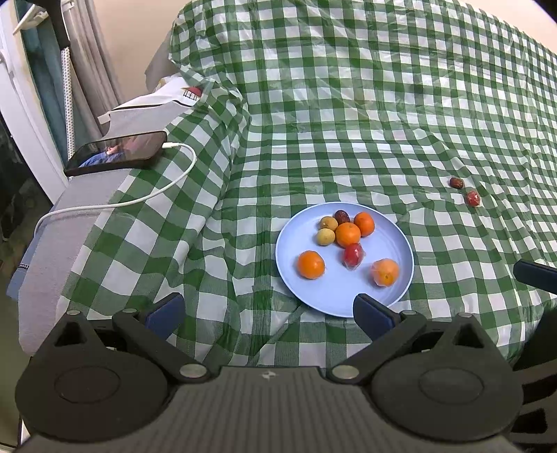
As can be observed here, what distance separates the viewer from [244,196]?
470 mm

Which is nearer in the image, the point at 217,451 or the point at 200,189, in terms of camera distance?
the point at 217,451

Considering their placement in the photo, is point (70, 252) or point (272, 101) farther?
point (272, 101)

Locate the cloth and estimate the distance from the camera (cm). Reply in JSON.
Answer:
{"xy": [348, 122], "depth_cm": 58.9}

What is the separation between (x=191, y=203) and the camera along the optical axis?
0.35 m

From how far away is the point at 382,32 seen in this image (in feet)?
1.56

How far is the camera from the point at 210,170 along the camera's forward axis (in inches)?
16.52

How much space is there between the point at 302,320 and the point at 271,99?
0.53 meters

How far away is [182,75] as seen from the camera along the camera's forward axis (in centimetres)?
50.3

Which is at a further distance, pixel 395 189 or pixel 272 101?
pixel 272 101

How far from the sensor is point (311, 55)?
535 mm

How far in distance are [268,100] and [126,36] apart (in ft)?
2.14

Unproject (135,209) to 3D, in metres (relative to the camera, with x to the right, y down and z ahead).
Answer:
(-0.155, -0.026, 0.267)

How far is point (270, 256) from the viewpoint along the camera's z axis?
14.63 inches

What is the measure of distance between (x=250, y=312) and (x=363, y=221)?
0.21 metres

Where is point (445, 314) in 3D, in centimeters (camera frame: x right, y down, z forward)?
(24.2, 11.5, 28.5)

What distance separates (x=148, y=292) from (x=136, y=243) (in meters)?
0.06

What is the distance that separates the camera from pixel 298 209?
1.439ft
